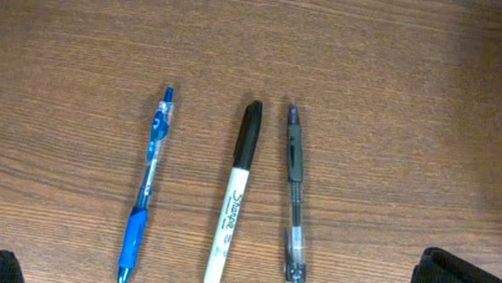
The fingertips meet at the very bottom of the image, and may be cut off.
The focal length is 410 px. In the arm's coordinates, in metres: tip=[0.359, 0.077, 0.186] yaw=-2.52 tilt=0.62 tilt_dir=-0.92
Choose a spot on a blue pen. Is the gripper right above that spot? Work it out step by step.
Blue pen: at (138, 218)
Where the gripper would land: (226, 222)
Error right in the image ~ -0.060 m
Error up in the image ~ 0.001 m
Image right, in the arm's axes = (cos(yaw), sin(yaw)) = (cos(-2.52), sin(-2.52)) = (-0.813, -0.582)
Image up, in the arm's axes = (-sin(yaw), cos(yaw)) = (0.582, -0.813)
Move = error right * image right + error up * image up = -0.060 * (-0.813, -0.582) + 0.001 * (0.582, -0.813) = (0.049, 0.034) m
New position = tip + move = (0.359, 0.077) + (0.049, 0.034) = (0.408, 0.111) m
Distance to move = sqrt(0.049**2 + 0.034**2) = 0.060 m
Lined up (within 0.02 m)? 0.060 >= 0.02, so no
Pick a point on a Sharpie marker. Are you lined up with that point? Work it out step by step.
Sharpie marker: at (252, 120)
Where the gripper would land: (226, 222)
Error right in the image ~ 0.018 m
Error up in the image ~ 0.071 m
Image right, in the arm's axes = (cos(yaw), sin(yaw)) = (cos(-2.52), sin(-2.52)) = (-0.813, -0.582)
Image up, in the arm's axes = (-sin(yaw), cos(yaw)) = (0.582, -0.813)
Move = error right * image right + error up * image up = 0.018 * (-0.813, -0.582) + 0.071 * (0.582, -0.813) = (0.027, -0.068) m
New position = tip + move = (0.359, 0.077) + (0.027, -0.068) = (0.386, 0.009) m
Distance to move = sqrt(0.027**2 + (-0.068)**2) = 0.073 m
Lined up (within 0.02 m)? 0.073 >= 0.02, so no
